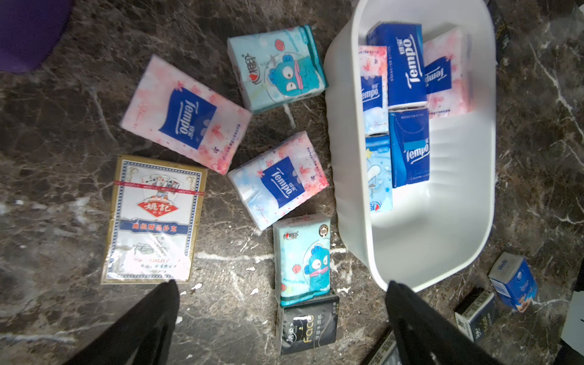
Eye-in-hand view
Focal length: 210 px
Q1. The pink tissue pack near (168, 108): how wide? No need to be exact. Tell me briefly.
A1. 2 in wide.

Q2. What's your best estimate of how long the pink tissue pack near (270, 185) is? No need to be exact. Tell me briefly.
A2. Maybe 3 in.

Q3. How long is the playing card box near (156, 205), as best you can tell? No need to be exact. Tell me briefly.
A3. It's about 3 in long.

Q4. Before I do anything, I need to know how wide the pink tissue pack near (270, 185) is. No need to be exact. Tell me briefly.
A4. My estimate is 2 in.

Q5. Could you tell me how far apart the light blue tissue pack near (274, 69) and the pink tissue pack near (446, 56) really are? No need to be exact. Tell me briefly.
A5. Estimated: 7 in.

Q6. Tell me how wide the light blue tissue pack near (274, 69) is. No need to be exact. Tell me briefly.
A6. It measures about 3 in.

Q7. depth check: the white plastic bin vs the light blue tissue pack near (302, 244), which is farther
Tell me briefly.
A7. I'd go with the white plastic bin.

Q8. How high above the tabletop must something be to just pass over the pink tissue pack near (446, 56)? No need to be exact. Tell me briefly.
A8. Its top is 2 in up.

